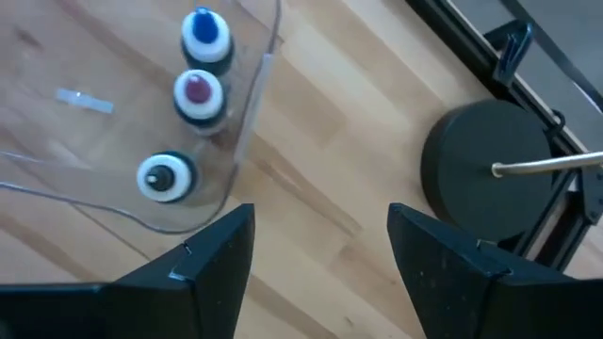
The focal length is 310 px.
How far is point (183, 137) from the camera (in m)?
0.27
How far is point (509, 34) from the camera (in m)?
0.33
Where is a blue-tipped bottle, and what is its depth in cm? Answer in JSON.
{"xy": [205, 41], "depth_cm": 18.3}
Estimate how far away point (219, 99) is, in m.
0.19
